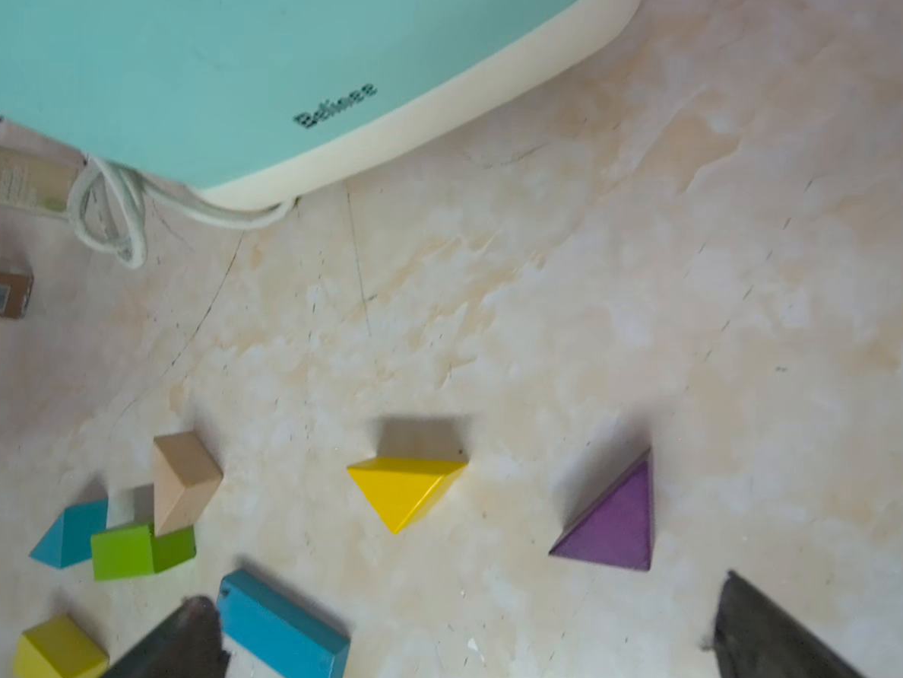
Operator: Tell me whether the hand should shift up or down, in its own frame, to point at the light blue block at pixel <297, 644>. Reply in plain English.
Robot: You'd move down.
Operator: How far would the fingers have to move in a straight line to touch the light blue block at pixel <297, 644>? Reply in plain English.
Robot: Around 9.9 inches, I'd say.
